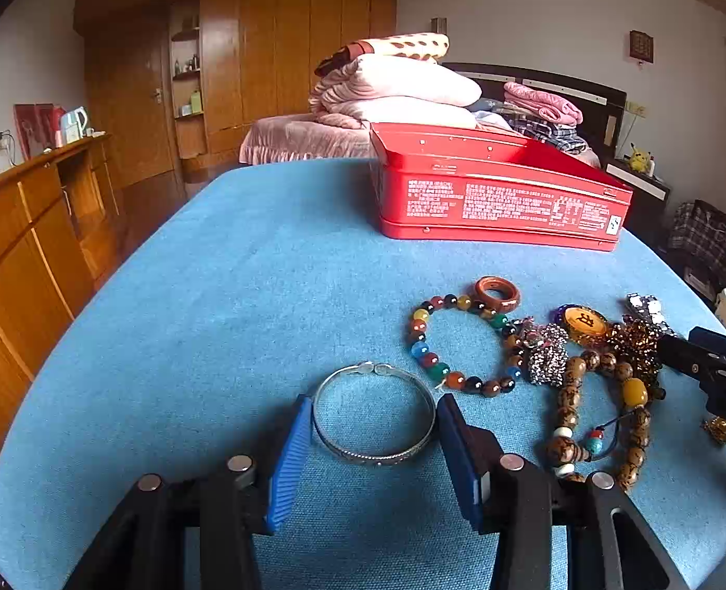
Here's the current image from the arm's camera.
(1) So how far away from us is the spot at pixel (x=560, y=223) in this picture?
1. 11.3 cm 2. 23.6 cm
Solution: 2. 23.6 cm
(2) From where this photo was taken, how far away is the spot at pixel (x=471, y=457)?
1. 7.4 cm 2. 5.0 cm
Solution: 1. 7.4 cm
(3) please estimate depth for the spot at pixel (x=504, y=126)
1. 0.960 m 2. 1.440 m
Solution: 2. 1.440 m
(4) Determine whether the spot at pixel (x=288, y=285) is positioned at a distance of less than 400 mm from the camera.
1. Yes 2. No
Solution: 1. Yes
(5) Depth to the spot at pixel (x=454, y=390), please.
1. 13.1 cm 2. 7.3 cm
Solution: 1. 13.1 cm
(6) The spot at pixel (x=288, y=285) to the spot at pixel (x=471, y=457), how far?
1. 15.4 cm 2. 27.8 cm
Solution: 1. 15.4 cm
